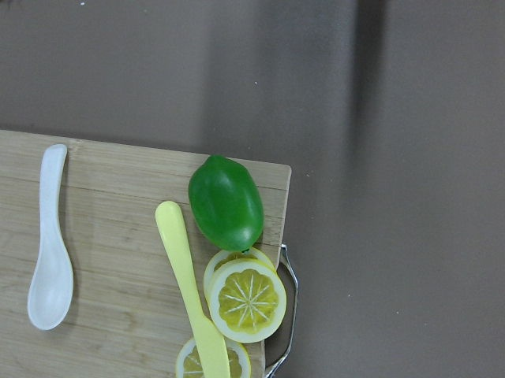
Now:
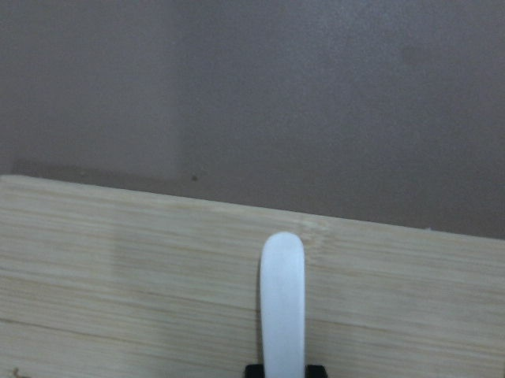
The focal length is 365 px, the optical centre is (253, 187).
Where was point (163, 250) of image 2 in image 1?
[6, 155]
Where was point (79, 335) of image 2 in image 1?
out of view
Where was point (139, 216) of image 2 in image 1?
out of view
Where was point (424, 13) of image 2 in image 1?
[141, 43]
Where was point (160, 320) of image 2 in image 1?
[3, 189]
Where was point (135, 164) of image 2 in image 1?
[4, 119]
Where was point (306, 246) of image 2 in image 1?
[70, 151]
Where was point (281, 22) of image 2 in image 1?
[75, 49]
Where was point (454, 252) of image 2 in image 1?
[136, 152]
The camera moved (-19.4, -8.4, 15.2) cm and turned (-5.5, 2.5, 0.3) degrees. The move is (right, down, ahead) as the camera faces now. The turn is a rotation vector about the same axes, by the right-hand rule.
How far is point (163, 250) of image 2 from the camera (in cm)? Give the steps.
In image 1: (6, 155)
Lens distortion: small
Without the rotation = (6, 155) rotated by (5.5, -2.5, -0.3) degrees = (-22, 119)
Parallax in x = -22 - 163 = -185 px
Pixels from centre = -22 - 253 = -275 px
Depth = (focal length * move right - pixels from centre * move ahead) / parallax = (365 * (-19.4) - (-275) * 15.2) / (-185) = (-7081 - (-4180)) / (-185) = -2901 / (-185) = 15.7 cm
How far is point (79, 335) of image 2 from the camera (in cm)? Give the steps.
In image 1: out of view, so can't triangulate
Estimated depth ≈ 15.9 cm
